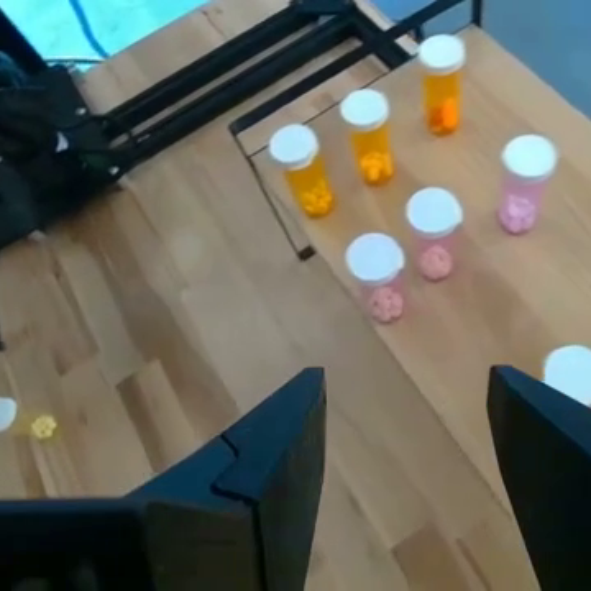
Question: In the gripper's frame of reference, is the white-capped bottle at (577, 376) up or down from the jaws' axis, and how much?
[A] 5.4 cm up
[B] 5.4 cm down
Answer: [B] 5.4 cm down

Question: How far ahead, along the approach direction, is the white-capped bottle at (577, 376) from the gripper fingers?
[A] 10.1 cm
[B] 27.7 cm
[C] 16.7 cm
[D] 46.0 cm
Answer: [A] 10.1 cm

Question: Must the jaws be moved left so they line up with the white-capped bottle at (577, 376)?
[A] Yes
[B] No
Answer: [B] No

